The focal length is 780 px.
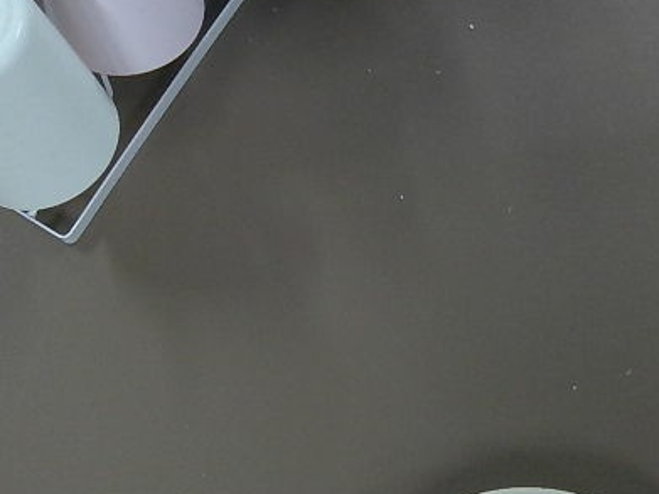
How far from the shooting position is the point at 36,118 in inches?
12.09

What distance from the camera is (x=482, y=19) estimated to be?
0.474 meters

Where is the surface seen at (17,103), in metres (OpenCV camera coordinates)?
(-0.121, -0.056, 0.297)

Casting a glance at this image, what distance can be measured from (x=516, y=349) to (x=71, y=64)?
27.1 centimetres

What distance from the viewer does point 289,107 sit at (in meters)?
0.457

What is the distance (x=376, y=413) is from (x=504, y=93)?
0.197m

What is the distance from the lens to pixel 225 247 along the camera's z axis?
0.437 m

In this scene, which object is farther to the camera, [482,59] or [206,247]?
[482,59]

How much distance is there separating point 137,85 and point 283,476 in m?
0.237

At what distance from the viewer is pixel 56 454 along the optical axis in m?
0.407

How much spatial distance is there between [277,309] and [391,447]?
0.317 ft

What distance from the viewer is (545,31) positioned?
475 millimetres

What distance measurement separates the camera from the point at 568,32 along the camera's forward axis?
0.475 metres

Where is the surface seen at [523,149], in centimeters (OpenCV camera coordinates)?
(10.9, -5.5, 45.9)

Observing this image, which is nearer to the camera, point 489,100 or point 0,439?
point 0,439

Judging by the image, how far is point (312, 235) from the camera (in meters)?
0.441

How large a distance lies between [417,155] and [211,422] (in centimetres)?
18.8

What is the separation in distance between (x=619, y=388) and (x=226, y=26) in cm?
30.0

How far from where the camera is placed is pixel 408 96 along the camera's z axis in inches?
18.18

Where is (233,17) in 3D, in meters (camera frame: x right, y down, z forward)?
(-0.057, -0.135, 0.467)

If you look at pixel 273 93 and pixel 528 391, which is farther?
pixel 273 93
